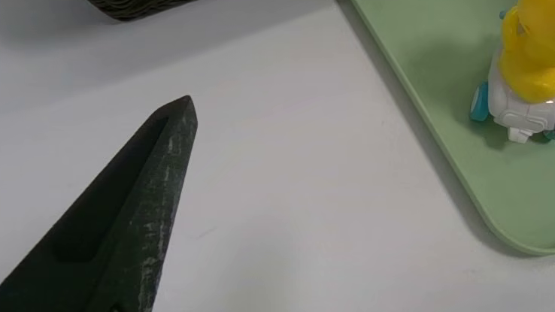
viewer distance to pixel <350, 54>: 33 centimeters.
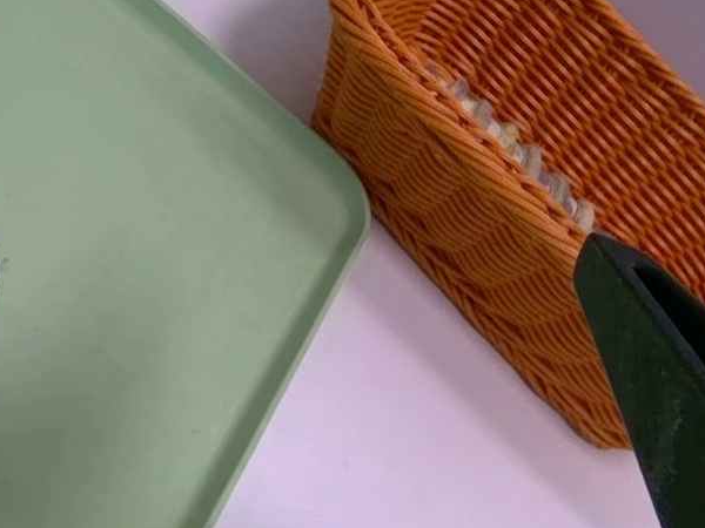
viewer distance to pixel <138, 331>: 27 centimeters.
